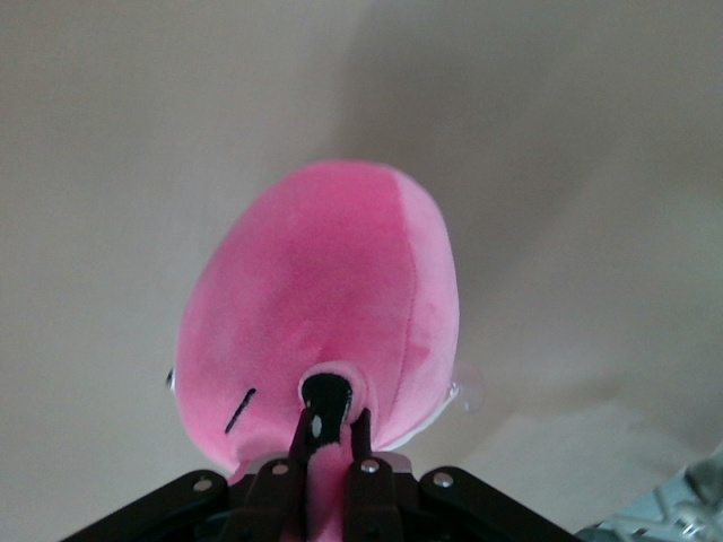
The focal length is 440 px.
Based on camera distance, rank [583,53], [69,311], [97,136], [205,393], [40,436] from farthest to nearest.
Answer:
[40,436], [69,311], [97,136], [583,53], [205,393]

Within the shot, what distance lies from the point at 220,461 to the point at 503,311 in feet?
1.456

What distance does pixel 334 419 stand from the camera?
0.130m

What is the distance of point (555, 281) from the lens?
0.518m

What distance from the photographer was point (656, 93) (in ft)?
1.322

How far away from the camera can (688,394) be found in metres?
0.631

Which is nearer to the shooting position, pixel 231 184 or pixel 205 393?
pixel 205 393

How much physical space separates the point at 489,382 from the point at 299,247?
0.504m

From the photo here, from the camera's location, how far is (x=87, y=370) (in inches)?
23.23

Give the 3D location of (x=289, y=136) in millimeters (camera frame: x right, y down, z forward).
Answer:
(-72, -132, 420)

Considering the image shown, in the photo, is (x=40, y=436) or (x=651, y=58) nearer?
(x=651, y=58)

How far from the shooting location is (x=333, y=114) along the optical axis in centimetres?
41.0

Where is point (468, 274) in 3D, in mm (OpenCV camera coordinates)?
(122, 3, 512)

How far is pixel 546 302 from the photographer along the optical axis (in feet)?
1.757

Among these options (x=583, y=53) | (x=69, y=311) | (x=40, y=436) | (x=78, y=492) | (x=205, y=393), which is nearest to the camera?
(x=205, y=393)

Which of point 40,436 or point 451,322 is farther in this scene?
point 40,436

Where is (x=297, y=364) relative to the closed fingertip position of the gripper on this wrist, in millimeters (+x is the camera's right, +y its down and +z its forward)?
(-14, -25, 2)

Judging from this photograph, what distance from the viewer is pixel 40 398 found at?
61.9 cm

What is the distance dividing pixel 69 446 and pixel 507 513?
0.799 meters

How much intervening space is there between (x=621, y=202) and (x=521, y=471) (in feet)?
1.606

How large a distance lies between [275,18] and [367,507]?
38.8 cm

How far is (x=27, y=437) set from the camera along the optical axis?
26.26 inches

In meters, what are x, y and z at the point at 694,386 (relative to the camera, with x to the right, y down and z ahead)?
(0.474, 0.164, 0.622)

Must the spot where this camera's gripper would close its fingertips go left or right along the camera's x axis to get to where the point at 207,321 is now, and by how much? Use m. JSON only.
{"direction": "left", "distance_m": 0.054}

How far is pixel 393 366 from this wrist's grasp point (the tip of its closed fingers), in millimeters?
33

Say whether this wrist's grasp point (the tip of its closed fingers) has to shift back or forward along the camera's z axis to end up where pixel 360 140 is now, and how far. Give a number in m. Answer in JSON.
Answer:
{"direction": "forward", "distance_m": 0.260}

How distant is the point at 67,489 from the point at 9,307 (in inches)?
15.86
